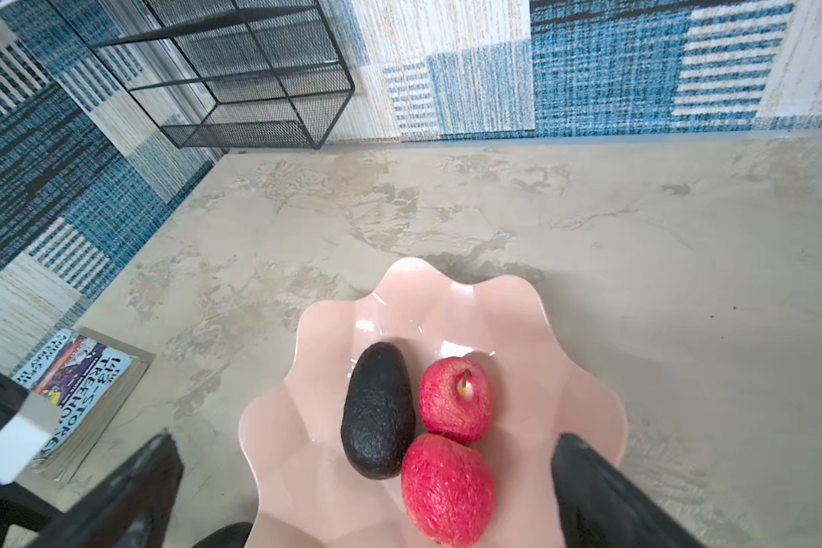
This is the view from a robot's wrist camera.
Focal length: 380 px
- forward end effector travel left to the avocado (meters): 0.13
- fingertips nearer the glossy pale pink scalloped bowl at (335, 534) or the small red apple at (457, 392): small red apple
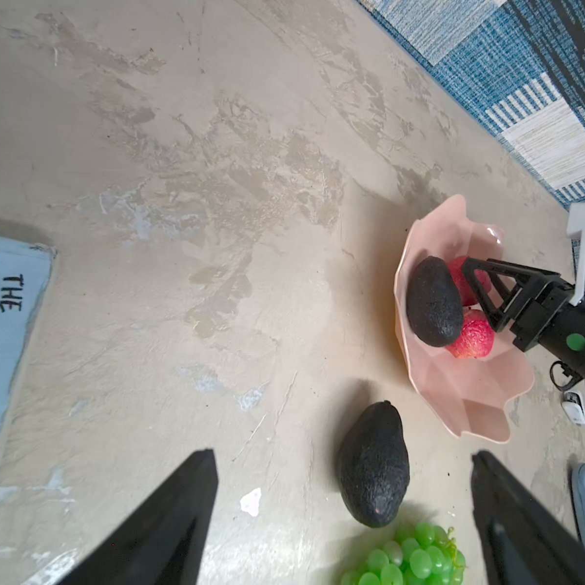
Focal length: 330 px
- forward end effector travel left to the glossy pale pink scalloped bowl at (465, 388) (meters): 0.23
